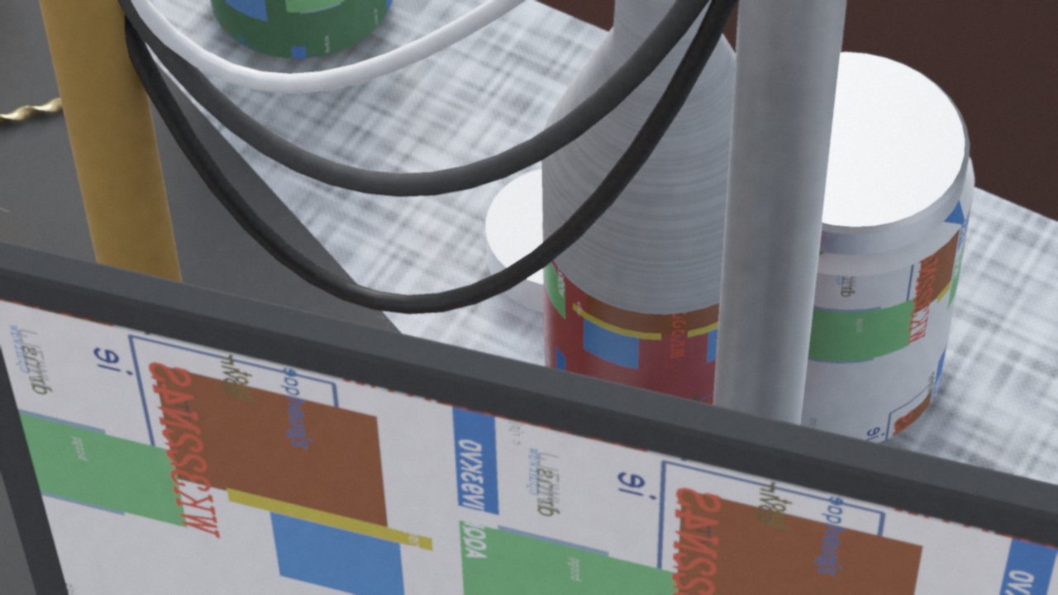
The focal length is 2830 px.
the spot at pixel (908, 217) observed depth = 94.1 centimetres
the spot at pixel (728, 116) depth = 85.1 centimetres
range to the spot at pixel (706, 86) = 84.1 centimetres
the spot at pixel (654, 210) depth from viewpoint = 85.8 centimetres
the spot at pixel (845, 75) distance to camera = 97.9 centimetres
3D distance between the spot at pixel (728, 116) and the spot at pixel (874, 183) = 11.5 centimetres
real distance the spot at pixel (845, 75) to the spot at pixel (908, 217) = 6.5 centimetres
